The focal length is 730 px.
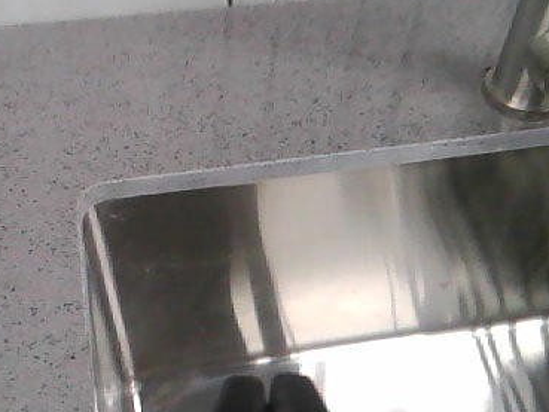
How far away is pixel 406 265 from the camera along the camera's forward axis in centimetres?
55.2

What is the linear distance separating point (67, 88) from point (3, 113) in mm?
45

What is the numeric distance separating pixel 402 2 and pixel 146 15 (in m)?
0.190

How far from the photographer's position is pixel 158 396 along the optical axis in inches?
21.59

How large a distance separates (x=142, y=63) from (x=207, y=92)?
5.3cm

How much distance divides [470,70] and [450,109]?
0.152 feet

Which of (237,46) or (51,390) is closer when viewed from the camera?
(51,390)

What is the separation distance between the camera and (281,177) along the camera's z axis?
1.453 ft

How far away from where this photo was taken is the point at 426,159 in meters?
0.464

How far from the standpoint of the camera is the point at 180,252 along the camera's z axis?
0.462 meters

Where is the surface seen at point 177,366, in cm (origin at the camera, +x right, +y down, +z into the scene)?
(-7.3, 12.2, 55.3)

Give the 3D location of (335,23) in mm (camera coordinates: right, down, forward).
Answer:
(44, -132, 537)

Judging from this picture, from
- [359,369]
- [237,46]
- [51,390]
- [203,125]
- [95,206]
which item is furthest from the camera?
[359,369]

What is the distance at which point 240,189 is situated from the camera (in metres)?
0.438

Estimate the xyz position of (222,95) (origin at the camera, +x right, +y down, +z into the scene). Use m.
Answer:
(-0.034, -0.072, 0.477)

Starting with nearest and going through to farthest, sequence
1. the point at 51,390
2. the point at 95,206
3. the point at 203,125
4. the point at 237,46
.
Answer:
the point at 51,390
the point at 95,206
the point at 203,125
the point at 237,46

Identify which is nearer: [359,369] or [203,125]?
[203,125]

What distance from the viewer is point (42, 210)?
1.300 feet

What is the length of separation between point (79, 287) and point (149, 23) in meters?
0.234

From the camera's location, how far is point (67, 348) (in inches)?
13.26

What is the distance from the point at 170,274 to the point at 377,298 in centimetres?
17.7

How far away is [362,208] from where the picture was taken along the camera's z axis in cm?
48.1

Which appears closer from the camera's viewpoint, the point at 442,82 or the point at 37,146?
the point at 37,146
